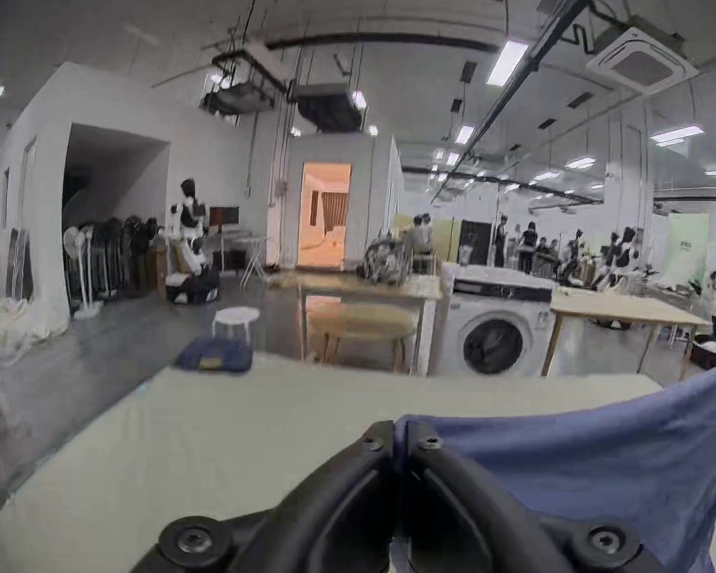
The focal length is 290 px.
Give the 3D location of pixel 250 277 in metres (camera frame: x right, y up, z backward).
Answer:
(-1.967, 0.164, -5.059)

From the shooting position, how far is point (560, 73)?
4262 mm

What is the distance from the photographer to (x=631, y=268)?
2.905 m

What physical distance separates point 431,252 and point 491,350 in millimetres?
4955

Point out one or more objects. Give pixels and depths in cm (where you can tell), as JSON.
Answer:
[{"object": "blue cloth", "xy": [619, 475]}, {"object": "white stool", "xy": [235, 317], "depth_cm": 181.2}]

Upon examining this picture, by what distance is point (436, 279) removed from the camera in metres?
1.817

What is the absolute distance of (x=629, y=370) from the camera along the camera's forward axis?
1.967 meters

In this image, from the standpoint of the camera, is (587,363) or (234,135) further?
(234,135)

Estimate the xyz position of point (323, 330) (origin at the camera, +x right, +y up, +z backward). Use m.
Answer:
(-0.216, -0.267, -1.746)

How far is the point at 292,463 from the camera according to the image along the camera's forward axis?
0.558m

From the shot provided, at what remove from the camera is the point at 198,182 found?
466.1cm

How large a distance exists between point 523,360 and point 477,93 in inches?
322.31

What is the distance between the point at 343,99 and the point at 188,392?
17.348 feet

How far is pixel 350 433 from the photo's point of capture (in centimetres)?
67.7

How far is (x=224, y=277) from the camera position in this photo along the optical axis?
16.570 feet

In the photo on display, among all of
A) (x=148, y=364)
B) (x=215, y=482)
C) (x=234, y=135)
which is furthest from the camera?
(x=234, y=135)

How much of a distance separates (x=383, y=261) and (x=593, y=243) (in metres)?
6.668

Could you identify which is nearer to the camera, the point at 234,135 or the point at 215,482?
the point at 215,482
